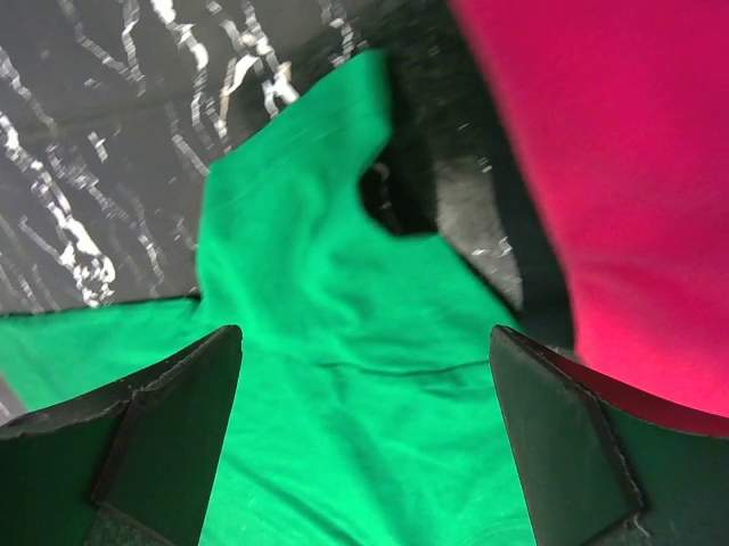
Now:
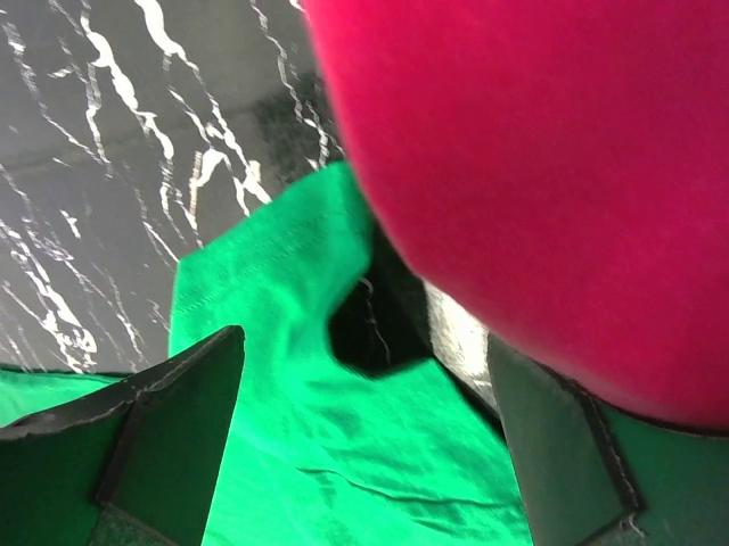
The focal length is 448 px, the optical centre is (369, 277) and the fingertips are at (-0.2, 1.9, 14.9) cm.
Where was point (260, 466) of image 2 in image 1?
[276, 371]
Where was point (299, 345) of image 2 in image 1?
[321, 232]
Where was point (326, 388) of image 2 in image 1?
[344, 273]
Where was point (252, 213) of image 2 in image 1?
[280, 112]
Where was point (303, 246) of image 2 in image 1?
[328, 135]
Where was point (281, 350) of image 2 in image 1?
[302, 247]
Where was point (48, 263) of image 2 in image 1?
[70, 191]
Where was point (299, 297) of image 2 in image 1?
[322, 185]
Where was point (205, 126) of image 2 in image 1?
[240, 34]
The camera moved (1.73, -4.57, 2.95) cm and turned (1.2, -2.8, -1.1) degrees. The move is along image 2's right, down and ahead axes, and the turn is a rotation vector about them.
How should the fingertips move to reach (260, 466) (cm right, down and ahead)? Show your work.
Same point in image 1: (276, 371)
Lens distortion: small
With the camera's turn undone = (276, 371) rotated by (-1.2, 2.8, 1.1) degrees = (296, 378)
Shift in y = 378 - 466 = -88 px
Pixels from centre = 378 - 277 = 101 px
Depth = (focal length * move down - pixels from centre * move ahead) / shift = (448 * (-4.57) - 101 * 2.95) / (-88) = (-2047.36 - 297.95) / (-88) = -2345.31 / (-88) = 26.7 cm
Right of the camera = (x - centre x) * depth / focal length = (260 - 369) * 26.7 / 448 = -6.5 cm
Down from the camera = (y - centre y) * depth / focal length = (466 - 277) * 26.7 / 448 = 11.3 cm
Offset = (right, down, depth) - fingertips = (-6.5, 11.3, 26.7) - (-0.2, 1.9, 14.9) = (-6.3, 9.4, 11.8) cm
Between the fingers? no
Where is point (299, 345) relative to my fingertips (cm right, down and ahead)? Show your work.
Same point in image 1: (321, 232)
Lens distortion: small
With the camera's turn undone = (321, 232) rotated by (-1.2, 2.8, 1.1) degrees = (344, 241)
Shift in y = 241 - 345 = -104 px
Pixels from centre = 241 - 277 = -36 px
Depth = (focal length * move down - pixels from centre * move ahead) / shift = (448 * (-4.57) - (-36) * 2.95) / (-104) = (-2047.36 - (-106.2)) / (-104) = -1941.16 / (-104) = 18.7 cm
Right of the camera = (x - centre x) * depth / focal length = (299 - 369) * 18.7 / 448 = -2.9 cm
Down from the camera = (y - centre y) * depth / focal length = (345 - 277) * 18.7 / 448 = 2.8 cm
Offset = (right, down, depth) - fingertips = (-2.9, 2.8, 18.7) - (-0.2, 1.9, 14.9) = (-2.7, 0.9, 3.8) cm
Between the fingers? no
